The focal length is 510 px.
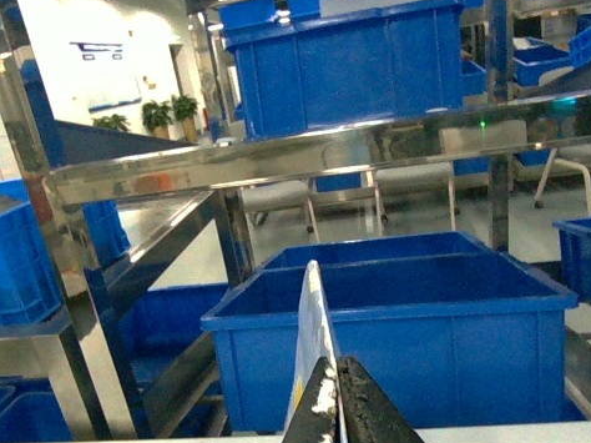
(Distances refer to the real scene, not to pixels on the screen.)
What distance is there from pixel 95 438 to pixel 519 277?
660 mm

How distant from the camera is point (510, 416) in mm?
624

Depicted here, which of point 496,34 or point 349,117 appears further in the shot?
point 496,34

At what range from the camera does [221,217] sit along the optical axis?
133.5 centimetres

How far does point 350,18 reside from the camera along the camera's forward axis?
2.444ft

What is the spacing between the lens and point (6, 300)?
27.05 inches

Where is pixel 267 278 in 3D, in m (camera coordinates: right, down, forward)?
(-0.057, 0.115, 0.997)

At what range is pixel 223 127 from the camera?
47.59 inches

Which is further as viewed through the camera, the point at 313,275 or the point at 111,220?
the point at 111,220

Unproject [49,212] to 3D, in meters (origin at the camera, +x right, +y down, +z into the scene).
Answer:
(-0.280, -0.010, 0.567)

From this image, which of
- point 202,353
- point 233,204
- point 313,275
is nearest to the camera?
point 313,275

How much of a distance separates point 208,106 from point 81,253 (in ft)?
2.298

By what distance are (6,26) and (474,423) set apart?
27.60 inches

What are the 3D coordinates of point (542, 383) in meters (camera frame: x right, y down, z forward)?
(0.307, 0.202, 0.611)

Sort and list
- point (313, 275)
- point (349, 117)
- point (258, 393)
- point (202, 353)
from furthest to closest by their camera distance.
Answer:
point (202, 353) > point (349, 117) > point (258, 393) > point (313, 275)

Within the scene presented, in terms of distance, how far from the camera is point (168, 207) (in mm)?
1212

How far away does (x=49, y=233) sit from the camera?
22.63 inches

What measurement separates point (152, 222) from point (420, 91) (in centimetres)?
63.7

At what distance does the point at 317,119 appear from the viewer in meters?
0.789

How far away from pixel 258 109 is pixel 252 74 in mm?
53

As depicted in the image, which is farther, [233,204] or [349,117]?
[233,204]

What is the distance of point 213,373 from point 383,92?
0.605m

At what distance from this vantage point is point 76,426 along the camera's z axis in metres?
0.661
